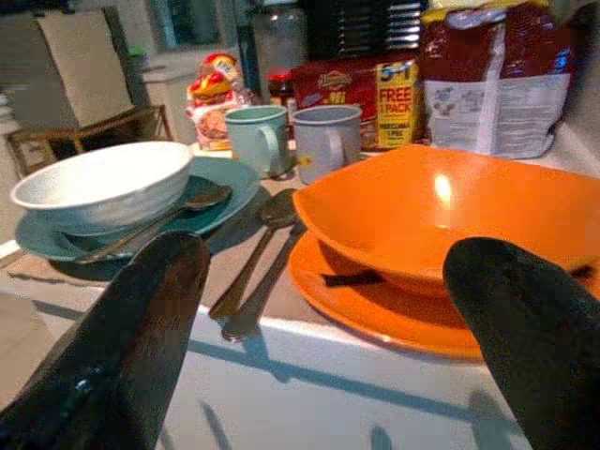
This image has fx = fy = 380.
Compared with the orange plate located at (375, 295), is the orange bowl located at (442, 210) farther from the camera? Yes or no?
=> yes
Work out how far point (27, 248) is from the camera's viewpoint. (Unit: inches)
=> 12.4 in
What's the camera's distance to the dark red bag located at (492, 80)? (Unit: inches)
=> 16.7 in
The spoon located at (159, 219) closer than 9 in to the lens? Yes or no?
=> no
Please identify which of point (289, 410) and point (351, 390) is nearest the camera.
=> point (351, 390)
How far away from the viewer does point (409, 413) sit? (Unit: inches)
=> 10.2 in
